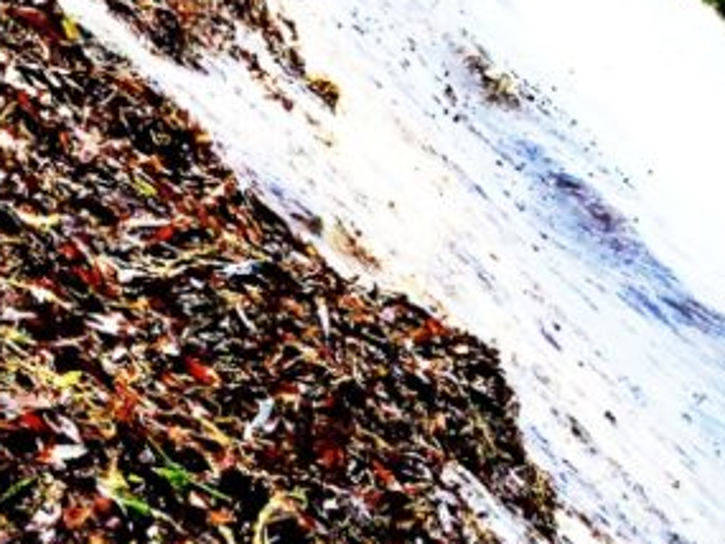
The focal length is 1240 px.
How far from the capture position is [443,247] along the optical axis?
9785mm

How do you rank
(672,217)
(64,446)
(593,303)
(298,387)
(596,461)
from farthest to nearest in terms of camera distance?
1. (672,217)
2. (593,303)
3. (596,461)
4. (298,387)
5. (64,446)

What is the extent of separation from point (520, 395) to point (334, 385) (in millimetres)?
2830

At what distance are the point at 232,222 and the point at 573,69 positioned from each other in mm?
13167

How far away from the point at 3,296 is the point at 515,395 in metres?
4.20

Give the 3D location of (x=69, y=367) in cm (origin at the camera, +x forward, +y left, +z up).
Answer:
(467, 112, -37)

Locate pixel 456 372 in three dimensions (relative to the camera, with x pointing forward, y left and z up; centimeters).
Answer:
(751, -54, -60)

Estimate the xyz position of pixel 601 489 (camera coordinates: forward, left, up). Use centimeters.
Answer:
(853, -154, -144)

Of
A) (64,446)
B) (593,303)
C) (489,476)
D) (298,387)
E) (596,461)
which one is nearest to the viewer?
(64,446)

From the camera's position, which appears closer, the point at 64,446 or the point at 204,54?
the point at 64,446

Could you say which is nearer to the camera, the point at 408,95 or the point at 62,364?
the point at 62,364

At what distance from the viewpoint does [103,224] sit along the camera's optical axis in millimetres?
5887

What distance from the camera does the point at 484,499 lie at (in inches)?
264

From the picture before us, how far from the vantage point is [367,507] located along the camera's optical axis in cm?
552

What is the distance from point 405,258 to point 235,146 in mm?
1610

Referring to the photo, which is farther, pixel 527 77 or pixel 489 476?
pixel 527 77

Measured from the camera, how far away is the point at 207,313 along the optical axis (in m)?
5.83

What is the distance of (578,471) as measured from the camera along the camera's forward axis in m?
8.44

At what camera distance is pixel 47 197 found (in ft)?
18.7

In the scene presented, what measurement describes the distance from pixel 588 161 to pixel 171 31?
781 centimetres

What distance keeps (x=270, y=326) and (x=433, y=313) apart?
237 cm

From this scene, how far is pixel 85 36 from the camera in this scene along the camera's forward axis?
752cm

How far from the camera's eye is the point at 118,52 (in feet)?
25.2
